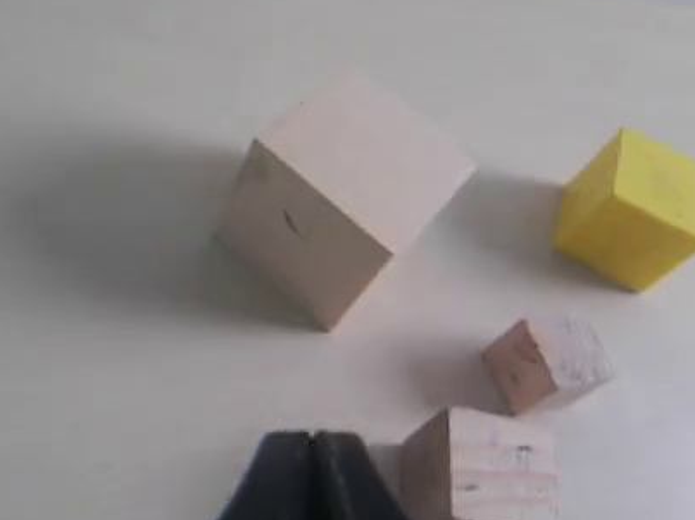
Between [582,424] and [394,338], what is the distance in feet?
0.358

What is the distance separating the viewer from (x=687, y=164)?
0.499 meters

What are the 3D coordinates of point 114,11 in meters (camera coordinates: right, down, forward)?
(-0.134, -0.143, 0.487)

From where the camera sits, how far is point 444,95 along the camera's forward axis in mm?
552

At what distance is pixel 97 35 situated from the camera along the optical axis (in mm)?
472

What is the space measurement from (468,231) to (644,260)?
0.324ft

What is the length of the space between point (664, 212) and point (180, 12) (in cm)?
29.9

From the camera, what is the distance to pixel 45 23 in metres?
0.464

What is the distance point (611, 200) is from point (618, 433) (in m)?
0.123

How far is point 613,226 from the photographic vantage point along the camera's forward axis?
475mm

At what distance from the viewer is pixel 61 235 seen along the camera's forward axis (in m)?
0.395

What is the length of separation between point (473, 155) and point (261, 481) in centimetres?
45.0

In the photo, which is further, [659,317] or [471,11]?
[471,11]

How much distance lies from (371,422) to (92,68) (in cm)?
24.2

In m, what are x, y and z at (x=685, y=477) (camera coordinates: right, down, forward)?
(0.176, 0.114, 0.453)

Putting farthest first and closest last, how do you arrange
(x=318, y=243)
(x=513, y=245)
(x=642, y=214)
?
(x=513, y=245)
(x=642, y=214)
(x=318, y=243)

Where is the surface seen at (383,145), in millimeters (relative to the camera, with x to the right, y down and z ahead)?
(17, -53, 394)

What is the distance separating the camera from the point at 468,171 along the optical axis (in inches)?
15.93

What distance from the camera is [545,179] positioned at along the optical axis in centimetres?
54.2

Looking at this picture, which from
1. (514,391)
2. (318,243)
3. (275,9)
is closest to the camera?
(318,243)

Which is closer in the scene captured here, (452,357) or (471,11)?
(452,357)

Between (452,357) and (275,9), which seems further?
(275,9)

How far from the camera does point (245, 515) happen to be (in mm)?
90
